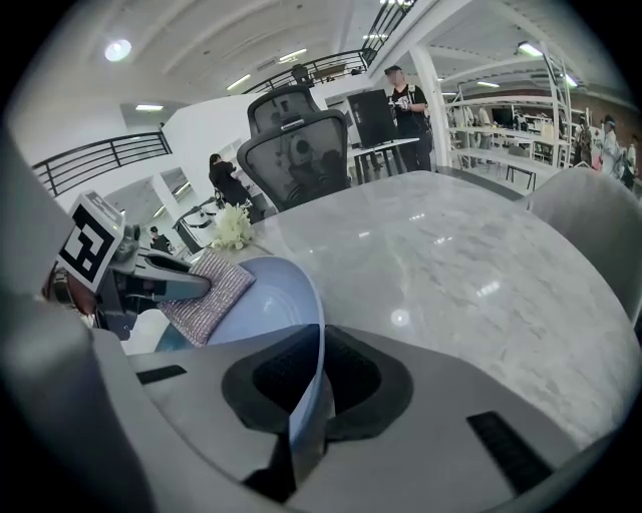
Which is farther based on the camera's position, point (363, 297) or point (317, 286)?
point (317, 286)

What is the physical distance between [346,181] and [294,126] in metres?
0.399

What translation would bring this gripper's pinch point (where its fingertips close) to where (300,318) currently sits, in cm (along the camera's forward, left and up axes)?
(3.5, 1.4, -1.2)

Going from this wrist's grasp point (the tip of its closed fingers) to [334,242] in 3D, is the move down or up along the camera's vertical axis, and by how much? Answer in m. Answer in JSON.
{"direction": "up", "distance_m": 0.066}

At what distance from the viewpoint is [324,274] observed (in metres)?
0.182

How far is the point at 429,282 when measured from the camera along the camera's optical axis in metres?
0.120

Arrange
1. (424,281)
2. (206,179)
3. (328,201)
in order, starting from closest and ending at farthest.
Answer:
(424,281) → (328,201) → (206,179)

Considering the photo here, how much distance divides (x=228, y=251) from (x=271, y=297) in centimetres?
29.3

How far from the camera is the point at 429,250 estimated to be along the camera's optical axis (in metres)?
0.146

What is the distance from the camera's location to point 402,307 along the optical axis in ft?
0.373

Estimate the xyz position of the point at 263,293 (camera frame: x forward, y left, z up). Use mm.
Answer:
(181, 74, -52)

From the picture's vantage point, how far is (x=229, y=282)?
19.4 centimetres

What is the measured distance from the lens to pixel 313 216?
343 millimetres

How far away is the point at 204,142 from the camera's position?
252.3 centimetres

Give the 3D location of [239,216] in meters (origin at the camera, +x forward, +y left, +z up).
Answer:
(0.387, 0.230, 0.098)

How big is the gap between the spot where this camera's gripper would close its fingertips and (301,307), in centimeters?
4.0

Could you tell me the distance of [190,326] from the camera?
0.154 m

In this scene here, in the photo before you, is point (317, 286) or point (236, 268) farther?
point (236, 268)

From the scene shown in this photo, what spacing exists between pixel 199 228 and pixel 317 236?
11.724 feet

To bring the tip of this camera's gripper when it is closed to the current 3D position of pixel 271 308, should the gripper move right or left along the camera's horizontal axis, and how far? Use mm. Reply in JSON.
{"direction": "left", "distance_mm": 50}

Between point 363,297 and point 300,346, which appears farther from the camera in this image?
point 363,297

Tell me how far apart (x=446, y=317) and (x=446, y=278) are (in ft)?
0.130

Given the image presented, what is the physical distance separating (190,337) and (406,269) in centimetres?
28.3

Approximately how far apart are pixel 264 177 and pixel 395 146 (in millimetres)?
1262

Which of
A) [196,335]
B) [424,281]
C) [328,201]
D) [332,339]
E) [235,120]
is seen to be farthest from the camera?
[235,120]

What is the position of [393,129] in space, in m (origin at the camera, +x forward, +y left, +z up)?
(1.029, -0.618, 1.057)

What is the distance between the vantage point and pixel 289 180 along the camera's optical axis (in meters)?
0.681
